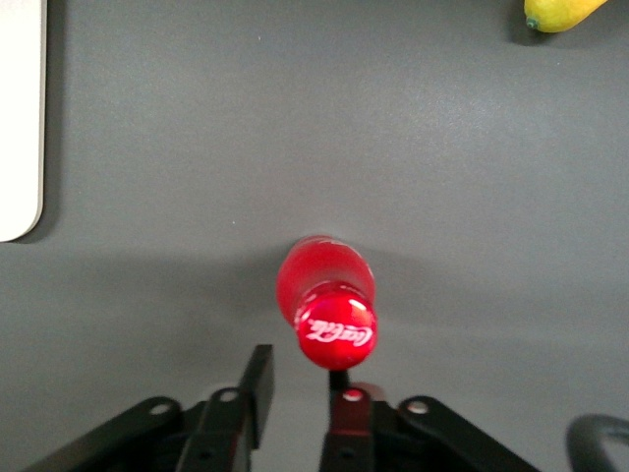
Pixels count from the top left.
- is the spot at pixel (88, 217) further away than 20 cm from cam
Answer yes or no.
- yes
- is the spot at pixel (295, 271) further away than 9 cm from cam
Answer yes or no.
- yes
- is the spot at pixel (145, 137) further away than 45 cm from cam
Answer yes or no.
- no
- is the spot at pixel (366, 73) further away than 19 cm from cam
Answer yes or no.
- yes
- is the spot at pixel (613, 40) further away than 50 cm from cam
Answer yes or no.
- no
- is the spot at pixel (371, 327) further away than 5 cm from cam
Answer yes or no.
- yes
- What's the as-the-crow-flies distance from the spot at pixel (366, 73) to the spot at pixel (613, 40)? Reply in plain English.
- About 19.3 cm apart.
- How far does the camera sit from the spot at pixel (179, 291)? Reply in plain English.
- 31.2 cm from the camera.
